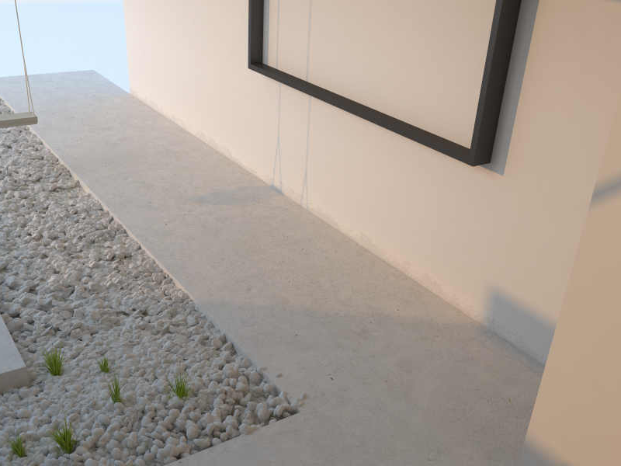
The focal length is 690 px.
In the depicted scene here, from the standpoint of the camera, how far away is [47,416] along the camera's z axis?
2501mm

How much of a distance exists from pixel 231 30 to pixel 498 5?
2.41 metres

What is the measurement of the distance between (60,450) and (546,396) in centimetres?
163

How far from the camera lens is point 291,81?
4.00 meters

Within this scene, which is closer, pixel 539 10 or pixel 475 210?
pixel 539 10

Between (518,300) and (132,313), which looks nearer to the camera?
(518,300)

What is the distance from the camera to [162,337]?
3033 mm

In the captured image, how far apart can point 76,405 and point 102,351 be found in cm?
35

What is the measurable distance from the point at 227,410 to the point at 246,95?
2.64 m

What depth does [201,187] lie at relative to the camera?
456cm

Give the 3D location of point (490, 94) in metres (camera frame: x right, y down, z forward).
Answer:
(0.73, -0.56, 2.82)

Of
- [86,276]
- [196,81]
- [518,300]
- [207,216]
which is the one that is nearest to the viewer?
[518,300]

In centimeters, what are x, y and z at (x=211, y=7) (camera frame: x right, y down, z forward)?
(-68, -155, 485)

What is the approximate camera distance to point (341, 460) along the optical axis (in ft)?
7.72

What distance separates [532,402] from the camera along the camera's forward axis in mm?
2706

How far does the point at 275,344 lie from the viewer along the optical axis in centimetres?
298

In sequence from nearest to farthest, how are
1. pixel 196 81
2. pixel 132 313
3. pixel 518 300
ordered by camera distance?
pixel 518 300 < pixel 132 313 < pixel 196 81

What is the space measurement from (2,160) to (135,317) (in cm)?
237

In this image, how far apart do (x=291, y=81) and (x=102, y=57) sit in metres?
8.04

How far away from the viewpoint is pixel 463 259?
323 cm

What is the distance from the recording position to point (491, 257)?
3083 millimetres

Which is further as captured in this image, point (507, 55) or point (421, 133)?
point (421, 133)

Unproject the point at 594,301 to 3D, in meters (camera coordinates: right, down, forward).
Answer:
(0.71, 0.17, 1.70)
